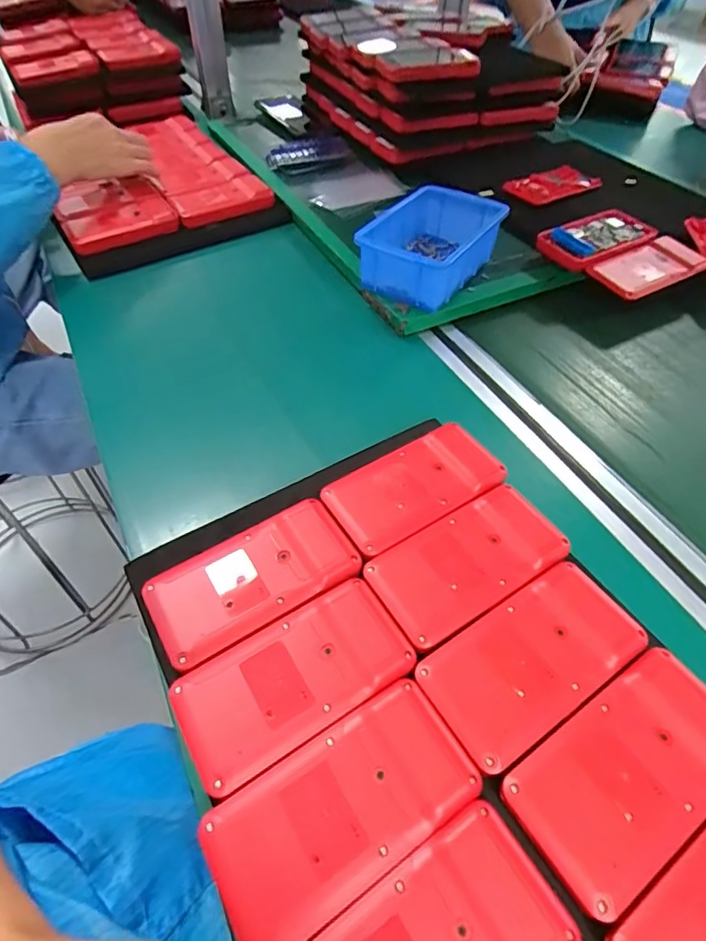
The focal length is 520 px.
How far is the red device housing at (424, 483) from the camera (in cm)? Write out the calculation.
Edges: (341, 527), (481, 446)
Physical span ≈ 10.9 cm
Apparent span = sqrt((481 - 341)^2 + (527 - 446)^2) = 162 px
Distance = focal length * physical span / apparent span = 520 * 10.9 / 162 = 35.0 cm
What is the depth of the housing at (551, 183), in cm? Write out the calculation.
Edges: (502, 190), (601, 181)
Physical span ≈ 12.2 cm
Apparent span = sqrt((601 - 502)^2 + (190 - 181)^2) = 99 px
Distance = focal length * physical span / apparent span = 520 * 12.2 / 99 = 64.1 cm
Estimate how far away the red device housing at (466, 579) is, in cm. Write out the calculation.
Edges: (390, 613), (538, 511)
Physical span ≈ 11.0 cm
Apparent span = sqrt((538 - 390)^2 + (613 - 511)^2) = 180 px
Distance = focal length * physical span / apparent span = 520 * 11.0 / 180 = 31.8 cm
